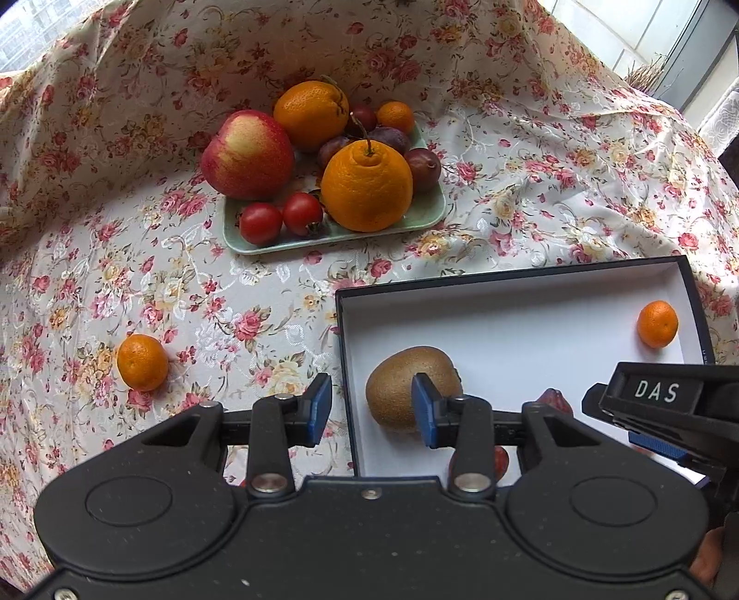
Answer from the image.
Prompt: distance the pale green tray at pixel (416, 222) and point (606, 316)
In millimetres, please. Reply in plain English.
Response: Roughly 185 mm in a straight line.

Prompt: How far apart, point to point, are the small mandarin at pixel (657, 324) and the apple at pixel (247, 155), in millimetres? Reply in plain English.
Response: Just about 355 mm.

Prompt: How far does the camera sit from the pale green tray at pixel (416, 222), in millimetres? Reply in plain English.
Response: Its depth is about 277 mm.

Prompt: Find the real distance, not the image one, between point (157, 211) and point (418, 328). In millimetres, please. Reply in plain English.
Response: That's roughly 271 mm.

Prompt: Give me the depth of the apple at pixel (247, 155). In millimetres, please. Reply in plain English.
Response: Close to 225 mm.

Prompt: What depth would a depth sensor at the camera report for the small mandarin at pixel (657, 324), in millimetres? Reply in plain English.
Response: About 217 mm from the camera.

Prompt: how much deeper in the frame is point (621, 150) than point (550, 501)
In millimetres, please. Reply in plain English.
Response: Just about 264 mm.

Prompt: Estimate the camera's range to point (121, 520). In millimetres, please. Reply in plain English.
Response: The camera is 40 mm from point (121, 520).

